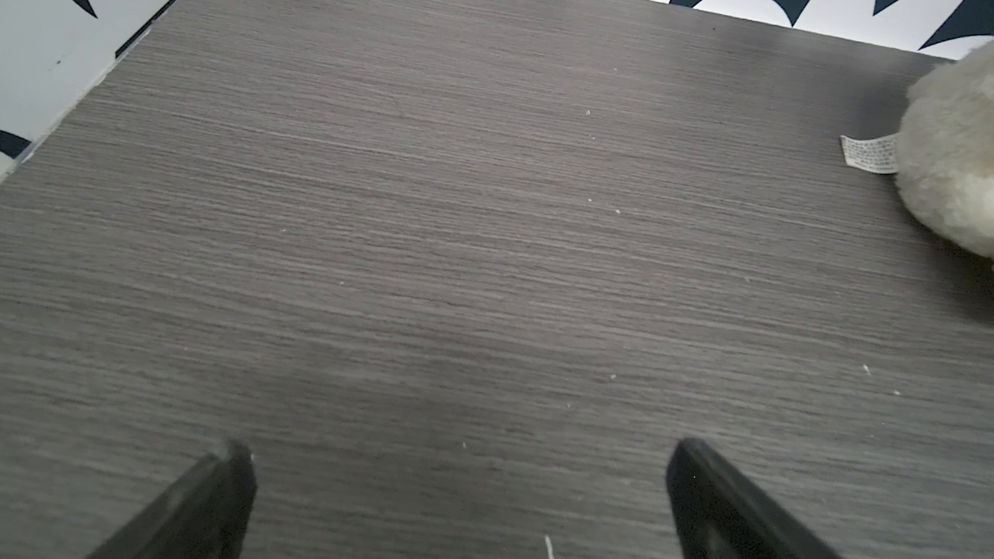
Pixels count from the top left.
Relative to the gripper, the cream plush dog is on the right.
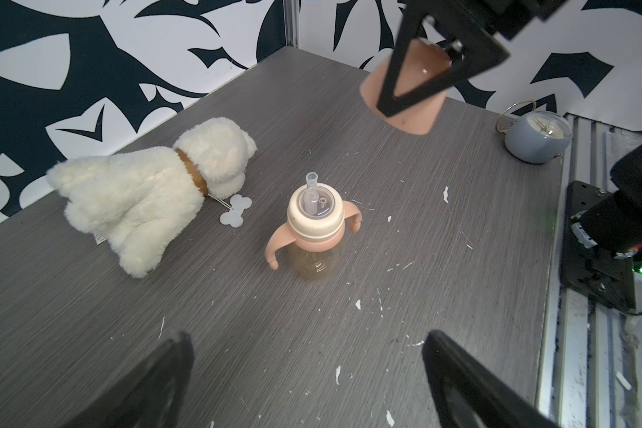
Relative to the gripper, the fluffy cream plush dog is on the left.
